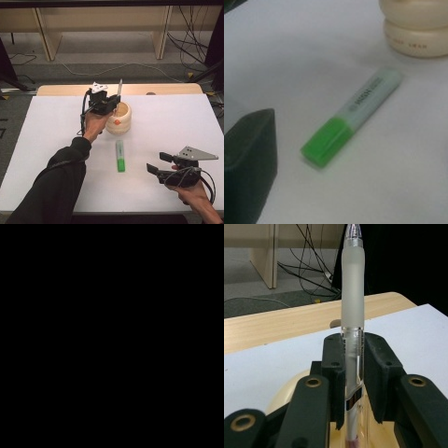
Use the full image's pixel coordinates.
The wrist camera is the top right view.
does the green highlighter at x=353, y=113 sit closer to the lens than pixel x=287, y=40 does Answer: Yes
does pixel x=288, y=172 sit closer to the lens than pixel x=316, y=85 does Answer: Yes
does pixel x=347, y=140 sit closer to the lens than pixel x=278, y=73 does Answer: Yes
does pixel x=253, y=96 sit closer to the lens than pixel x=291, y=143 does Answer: No
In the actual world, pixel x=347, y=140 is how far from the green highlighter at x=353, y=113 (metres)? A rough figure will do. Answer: Roughly 0.02 m
